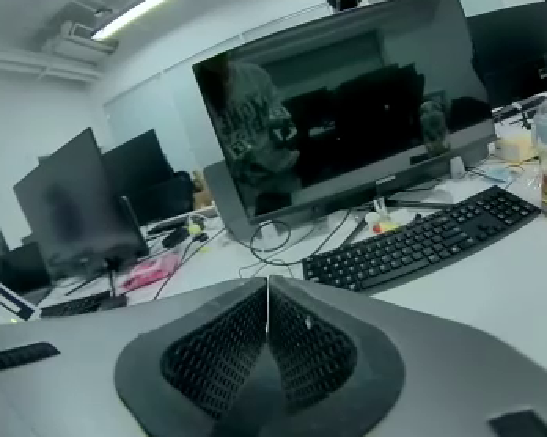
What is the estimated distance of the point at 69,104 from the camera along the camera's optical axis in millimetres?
2452

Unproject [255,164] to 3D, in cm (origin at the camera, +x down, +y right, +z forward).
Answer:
(-10.9, -3.6, 47.1)

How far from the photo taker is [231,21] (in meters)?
2.27

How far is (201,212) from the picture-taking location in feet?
3.99

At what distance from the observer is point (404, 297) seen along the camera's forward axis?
0.32 meters

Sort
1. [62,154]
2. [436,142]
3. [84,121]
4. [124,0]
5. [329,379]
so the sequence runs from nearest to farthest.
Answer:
[329,379]
[436,142]
[62,154]
[124,0]
[84,121]

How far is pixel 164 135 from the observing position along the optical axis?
114.27 inches

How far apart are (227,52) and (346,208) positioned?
45.6cm

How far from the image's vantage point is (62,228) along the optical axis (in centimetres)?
66.6

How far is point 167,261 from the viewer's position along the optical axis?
26.84 inches

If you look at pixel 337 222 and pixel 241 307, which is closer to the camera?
pixel 241 307

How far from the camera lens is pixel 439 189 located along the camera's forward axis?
49.3 cm

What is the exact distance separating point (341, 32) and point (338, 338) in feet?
1.62

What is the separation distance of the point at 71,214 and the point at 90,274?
0.33m

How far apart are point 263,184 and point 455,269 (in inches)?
14.70

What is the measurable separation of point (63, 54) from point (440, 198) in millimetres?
3976

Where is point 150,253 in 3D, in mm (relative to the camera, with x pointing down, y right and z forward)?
(146, -457, 842)

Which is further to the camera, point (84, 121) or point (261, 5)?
point (84, 121)

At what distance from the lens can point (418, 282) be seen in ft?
1.09

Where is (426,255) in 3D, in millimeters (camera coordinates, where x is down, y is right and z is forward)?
(67, 243, 351)

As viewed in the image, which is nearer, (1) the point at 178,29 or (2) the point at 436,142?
(2) the point at 436,142

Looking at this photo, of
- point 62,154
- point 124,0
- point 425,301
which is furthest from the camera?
point 124,0

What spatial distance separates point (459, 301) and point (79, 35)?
12.616 feet
